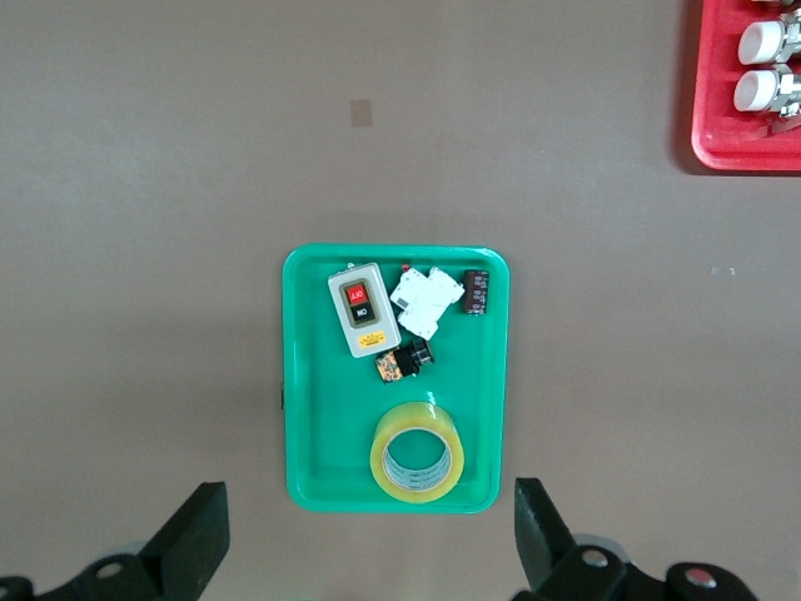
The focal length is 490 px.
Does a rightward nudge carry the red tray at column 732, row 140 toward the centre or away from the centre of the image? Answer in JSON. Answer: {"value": "away from the centre"}
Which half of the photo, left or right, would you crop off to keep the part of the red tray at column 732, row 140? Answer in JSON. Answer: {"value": "left"}
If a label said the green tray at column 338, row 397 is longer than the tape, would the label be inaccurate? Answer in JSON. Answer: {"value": "no"}
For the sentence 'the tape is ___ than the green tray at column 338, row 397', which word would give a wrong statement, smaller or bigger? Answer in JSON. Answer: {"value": "bigger"}
